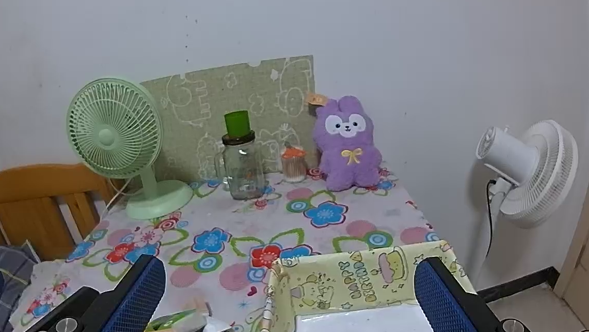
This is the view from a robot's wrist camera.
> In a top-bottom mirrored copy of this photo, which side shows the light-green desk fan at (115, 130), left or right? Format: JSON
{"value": "left"}
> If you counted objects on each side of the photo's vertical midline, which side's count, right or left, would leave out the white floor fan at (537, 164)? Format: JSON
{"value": "left"}
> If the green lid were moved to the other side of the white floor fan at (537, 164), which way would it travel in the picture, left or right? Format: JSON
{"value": "right"}
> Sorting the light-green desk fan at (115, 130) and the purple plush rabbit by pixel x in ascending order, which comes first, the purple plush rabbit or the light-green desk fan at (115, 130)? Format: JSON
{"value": "the light-green desk fan"}
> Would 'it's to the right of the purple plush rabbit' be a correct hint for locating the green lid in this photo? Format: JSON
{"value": "no"}
